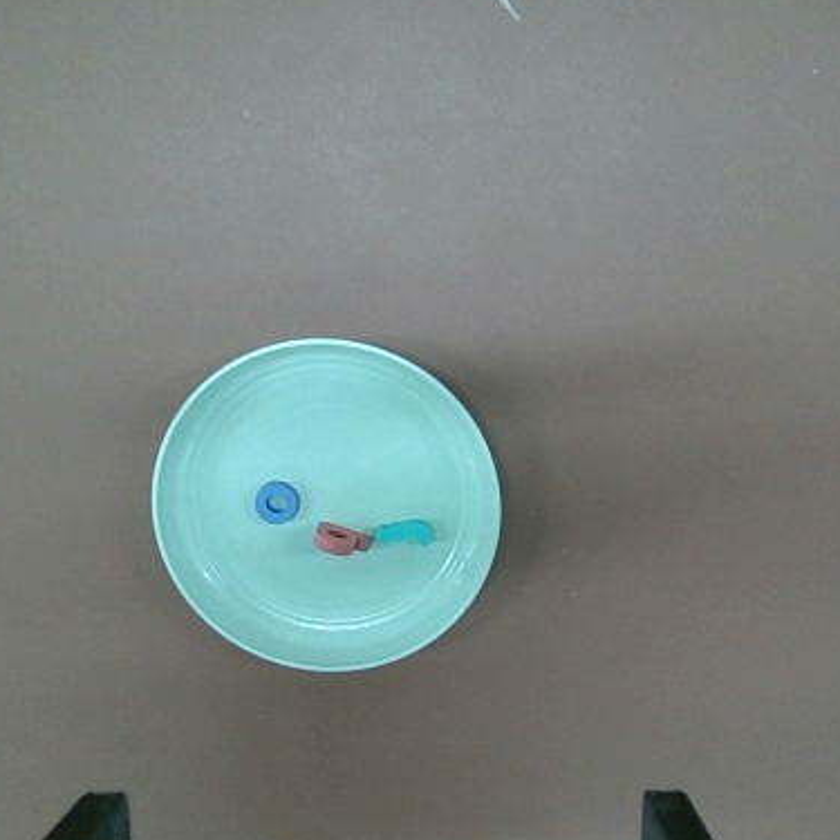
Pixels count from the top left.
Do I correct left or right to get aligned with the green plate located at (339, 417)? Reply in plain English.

To bring the tool in line with the green plate located at (339, 417), nudge it left.

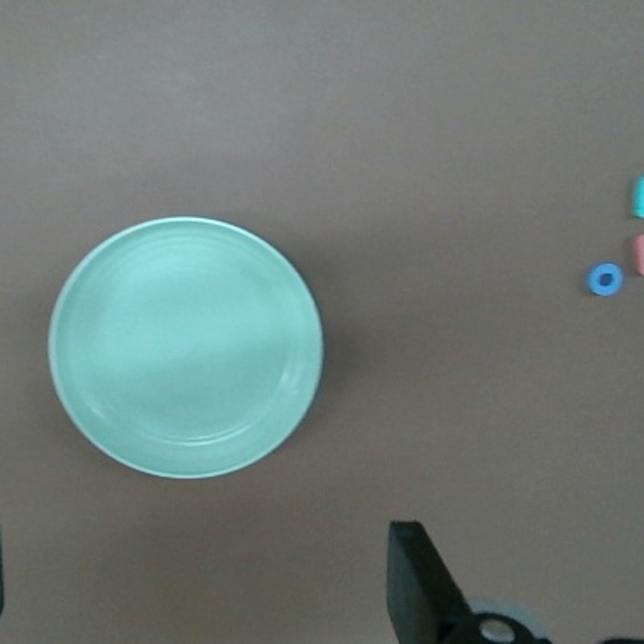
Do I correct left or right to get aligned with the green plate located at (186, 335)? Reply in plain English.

To bring the tool in line with the green plate located at (186, 335), nudge it left.

